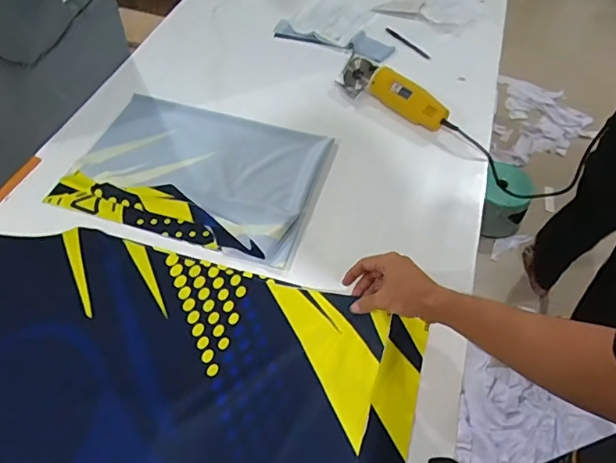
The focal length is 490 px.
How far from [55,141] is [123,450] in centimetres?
59.9

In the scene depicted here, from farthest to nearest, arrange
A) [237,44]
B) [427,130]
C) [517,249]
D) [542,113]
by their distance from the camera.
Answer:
[542,113] → [517,249] → [237,44] → [427,130]

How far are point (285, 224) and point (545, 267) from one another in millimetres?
1079

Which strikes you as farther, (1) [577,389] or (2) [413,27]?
(2) [413,27]

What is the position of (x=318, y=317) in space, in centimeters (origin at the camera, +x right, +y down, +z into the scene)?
(1.5, 11.9, 67.1)

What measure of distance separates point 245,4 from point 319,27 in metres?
0.223

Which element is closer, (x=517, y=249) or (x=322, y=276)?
(x=322, y=276)

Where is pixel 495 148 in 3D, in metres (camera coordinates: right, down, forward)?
(0.782, -0.345, 2.027)

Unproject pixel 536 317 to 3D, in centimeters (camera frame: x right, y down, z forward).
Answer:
(23.0, 8.6, 48.8)

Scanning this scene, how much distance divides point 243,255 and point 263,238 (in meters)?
0.041

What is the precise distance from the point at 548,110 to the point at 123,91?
1.896 m

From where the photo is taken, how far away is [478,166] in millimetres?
911

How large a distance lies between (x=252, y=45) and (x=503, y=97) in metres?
1.532

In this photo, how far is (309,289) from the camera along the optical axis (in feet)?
2.324

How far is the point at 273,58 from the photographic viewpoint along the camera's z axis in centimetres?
113.0

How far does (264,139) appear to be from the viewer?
90.9 cm

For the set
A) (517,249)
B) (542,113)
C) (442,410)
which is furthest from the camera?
(542,113)

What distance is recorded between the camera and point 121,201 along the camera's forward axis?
0.801 meters

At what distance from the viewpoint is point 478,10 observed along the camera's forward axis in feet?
4.073

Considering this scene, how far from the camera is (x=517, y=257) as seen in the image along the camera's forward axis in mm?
1738

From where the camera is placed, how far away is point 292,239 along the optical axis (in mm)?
751

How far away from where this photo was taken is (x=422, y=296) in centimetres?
57.0
